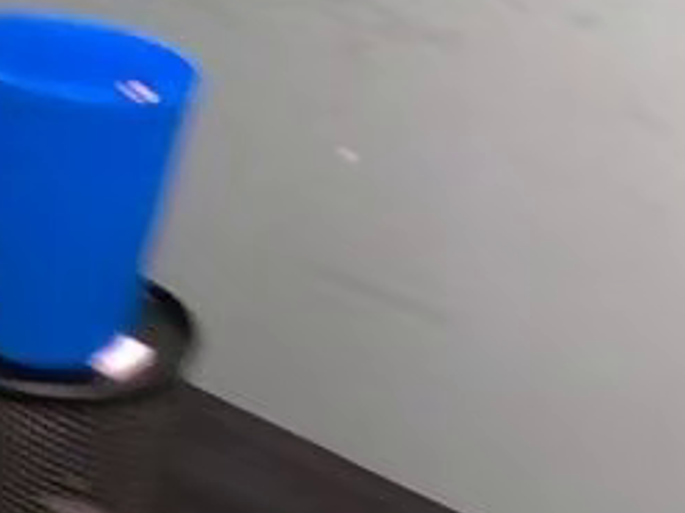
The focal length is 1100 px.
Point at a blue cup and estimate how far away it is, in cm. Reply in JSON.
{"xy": [67, 103], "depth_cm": 24.9}
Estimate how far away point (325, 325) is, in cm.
82.6
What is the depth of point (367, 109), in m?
0.761
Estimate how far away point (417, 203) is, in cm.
77.0
